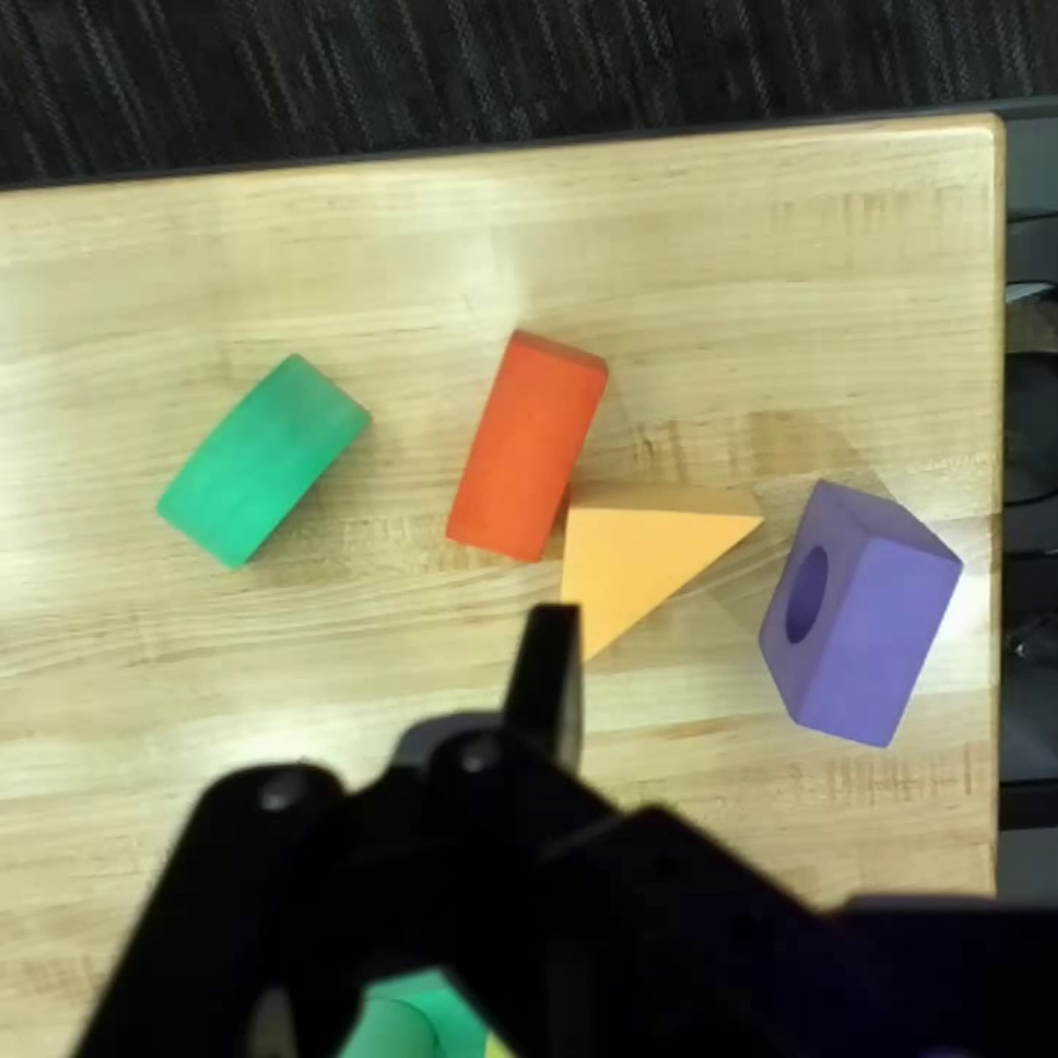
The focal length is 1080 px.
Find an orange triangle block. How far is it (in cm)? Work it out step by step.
Position in the image: (651, 531)
Edges: (597, 485), (678, 590)
Size in the image = sqrt((678 - 597)^2 + (590 - 485)^2) = 133 px
Actual size: about 5.1 cm
Depth = focal length * actual size / size in the image = 1080 * 5.1 / 133 = 41.4 cm
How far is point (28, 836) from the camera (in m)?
0.455
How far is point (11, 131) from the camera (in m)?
1.301
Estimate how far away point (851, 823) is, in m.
0.490
